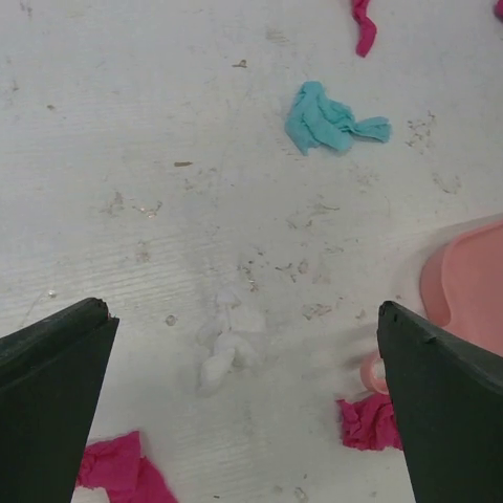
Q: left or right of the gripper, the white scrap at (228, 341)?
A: left
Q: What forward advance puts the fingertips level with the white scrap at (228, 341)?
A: 6.4 cm
